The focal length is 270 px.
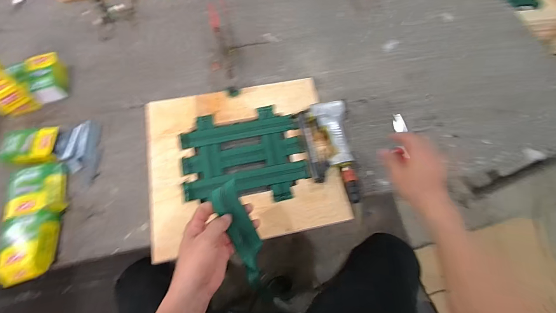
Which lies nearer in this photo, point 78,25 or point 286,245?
point 78,25

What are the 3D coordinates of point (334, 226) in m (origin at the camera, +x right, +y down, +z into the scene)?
(0.228, 0.282, 1.095)

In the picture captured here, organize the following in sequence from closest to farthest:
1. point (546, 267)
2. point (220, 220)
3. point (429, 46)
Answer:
1. point (220, 220)
2. point (429, 46)
3. point (546, 267)

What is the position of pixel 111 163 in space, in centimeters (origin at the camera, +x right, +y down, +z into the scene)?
(-39.3, 1.6, 65.5)

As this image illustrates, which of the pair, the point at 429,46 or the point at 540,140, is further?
the point at 429,46

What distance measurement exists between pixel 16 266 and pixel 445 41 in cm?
121.4

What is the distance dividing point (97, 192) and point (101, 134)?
0.147 m

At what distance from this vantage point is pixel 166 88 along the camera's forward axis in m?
0.773

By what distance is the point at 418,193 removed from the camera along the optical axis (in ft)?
1.528

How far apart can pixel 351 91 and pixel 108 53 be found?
2.331 feet

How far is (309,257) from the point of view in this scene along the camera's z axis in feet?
3.442

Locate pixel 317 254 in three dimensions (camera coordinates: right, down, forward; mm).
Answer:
(152, 379, 1055)

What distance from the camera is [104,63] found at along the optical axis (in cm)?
79.5

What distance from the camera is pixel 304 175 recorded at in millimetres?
638

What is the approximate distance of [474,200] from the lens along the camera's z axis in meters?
1.232

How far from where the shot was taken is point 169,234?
1.872ft

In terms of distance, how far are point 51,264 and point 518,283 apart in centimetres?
154.8

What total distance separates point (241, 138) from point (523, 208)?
129.2 cm

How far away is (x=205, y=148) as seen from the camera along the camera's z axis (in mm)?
665

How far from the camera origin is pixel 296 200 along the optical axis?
61.2 centimetres

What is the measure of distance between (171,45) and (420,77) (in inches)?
28.76

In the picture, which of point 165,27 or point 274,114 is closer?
point 274,114

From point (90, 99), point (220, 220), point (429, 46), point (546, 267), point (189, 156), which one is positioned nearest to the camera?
point (220, 220)
